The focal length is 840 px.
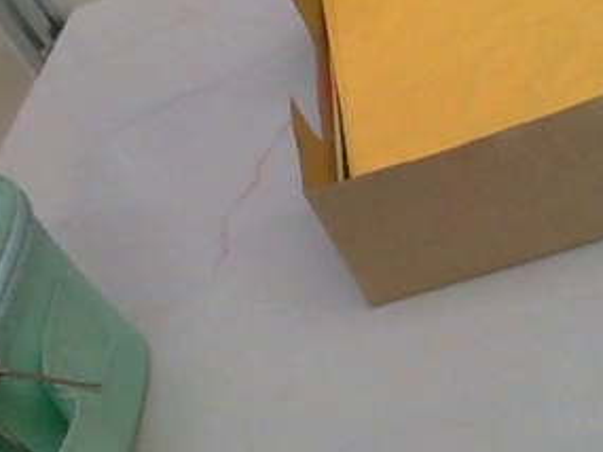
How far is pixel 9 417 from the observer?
232 mm

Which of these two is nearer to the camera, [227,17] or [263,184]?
[263,184]

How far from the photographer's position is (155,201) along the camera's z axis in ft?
1.291

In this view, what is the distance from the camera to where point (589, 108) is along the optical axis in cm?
23.6

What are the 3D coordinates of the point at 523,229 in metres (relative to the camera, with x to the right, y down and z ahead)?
(0.069, 0.001, 0.268)

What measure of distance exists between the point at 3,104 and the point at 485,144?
1.560 ft

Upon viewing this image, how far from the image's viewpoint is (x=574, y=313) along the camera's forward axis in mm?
260

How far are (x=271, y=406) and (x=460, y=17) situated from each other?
18.3cm

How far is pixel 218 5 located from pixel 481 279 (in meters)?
0.296

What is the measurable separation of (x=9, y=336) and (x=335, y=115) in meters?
0.165

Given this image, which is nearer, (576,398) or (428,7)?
(576,398)

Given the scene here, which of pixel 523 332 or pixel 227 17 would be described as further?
pixel 227 17

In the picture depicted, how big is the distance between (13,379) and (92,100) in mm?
286

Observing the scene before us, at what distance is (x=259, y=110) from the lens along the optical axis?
0.409 m

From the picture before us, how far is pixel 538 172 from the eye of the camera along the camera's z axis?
0.251 metres

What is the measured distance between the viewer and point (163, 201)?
1.283 ft

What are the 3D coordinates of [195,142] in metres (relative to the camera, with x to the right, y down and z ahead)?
(-0.054, -0.042, 0.414)

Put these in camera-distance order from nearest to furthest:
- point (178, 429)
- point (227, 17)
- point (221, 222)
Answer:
1. point (178, 429)
2. point (221, 222)
3. point (227, 17)

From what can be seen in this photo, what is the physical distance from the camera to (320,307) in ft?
1.001

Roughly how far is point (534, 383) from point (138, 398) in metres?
0.137

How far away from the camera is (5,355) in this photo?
9.48 inches

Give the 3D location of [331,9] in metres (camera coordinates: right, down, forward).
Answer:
(0.014, -0.105, 0.401)

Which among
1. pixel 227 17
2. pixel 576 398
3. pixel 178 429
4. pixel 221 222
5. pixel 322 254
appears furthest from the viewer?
pixel 227 17
